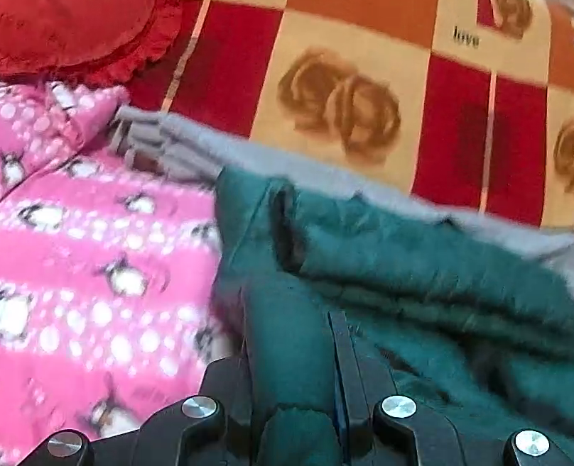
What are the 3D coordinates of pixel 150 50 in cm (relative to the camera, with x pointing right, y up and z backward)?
(-21.5, 28.4, -62.0)

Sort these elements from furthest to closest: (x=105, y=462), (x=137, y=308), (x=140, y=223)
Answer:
(x=140, y=223), (x=137, y=308), (x=105, y=462)

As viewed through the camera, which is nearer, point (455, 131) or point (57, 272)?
point (57, 272)

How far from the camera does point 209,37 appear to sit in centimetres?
65.6

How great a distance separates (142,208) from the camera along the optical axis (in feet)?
1.544

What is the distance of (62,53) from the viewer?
1.677ft

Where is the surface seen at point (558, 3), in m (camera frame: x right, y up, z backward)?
(0.598, 0.502, -0.731)

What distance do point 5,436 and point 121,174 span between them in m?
0.381

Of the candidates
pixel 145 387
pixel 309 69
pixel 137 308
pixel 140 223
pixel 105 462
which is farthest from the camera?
pixel 309 69

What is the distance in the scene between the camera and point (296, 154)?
0.650 m

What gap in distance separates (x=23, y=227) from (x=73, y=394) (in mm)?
200

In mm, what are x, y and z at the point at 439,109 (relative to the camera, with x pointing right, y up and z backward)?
(258, 208, -690)

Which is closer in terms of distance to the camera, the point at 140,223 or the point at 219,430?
the point at 219,430

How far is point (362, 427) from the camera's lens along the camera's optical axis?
0.075 m

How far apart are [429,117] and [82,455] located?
71.9 centimetres

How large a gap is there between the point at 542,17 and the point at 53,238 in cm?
92.1

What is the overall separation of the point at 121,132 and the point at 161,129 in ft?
0.240

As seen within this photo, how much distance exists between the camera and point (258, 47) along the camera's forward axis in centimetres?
65.5

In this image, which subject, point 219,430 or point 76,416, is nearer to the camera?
point 219,430

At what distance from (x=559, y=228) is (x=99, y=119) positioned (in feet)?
2.670

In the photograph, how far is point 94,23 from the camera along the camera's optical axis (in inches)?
21.34

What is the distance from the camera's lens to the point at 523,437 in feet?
0.216

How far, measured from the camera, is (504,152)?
71.0 centimetres
